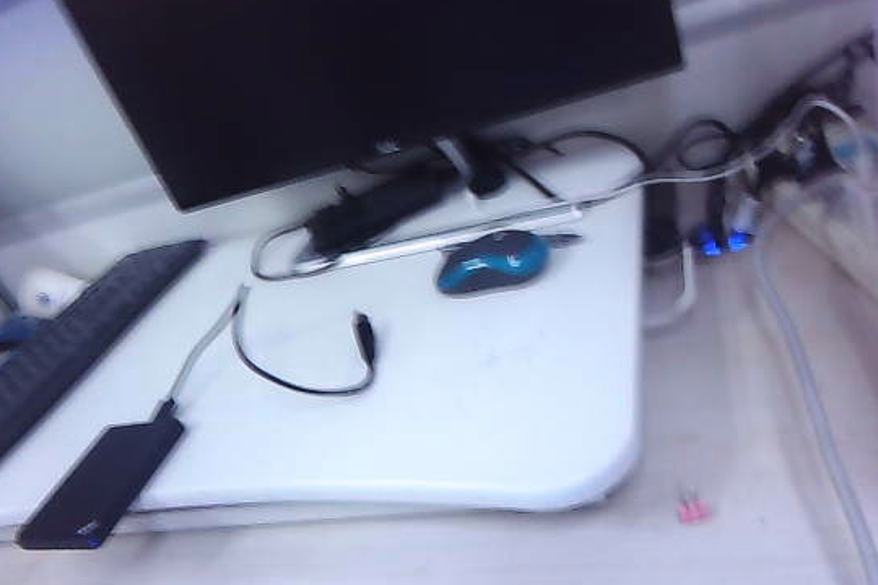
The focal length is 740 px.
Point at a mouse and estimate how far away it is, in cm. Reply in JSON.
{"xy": [493, 262], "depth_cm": 57.6}
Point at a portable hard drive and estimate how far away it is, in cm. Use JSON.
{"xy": [99, 485], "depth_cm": 54.9}
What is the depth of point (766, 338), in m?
0.521
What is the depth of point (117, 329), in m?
0.805
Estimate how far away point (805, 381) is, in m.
0.473
